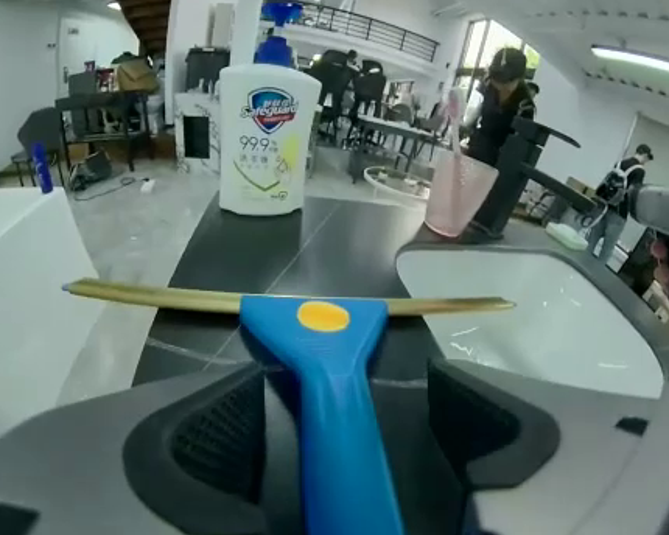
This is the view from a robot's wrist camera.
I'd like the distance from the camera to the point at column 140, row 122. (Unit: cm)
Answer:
About 232.3 cm.
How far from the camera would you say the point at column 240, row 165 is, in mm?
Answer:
About 214 mm.
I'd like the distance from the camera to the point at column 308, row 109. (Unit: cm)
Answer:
About 19.6 cm.
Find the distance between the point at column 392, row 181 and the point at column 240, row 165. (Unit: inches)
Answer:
About 67.3 in.
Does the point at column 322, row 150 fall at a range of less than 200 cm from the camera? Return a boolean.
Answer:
False
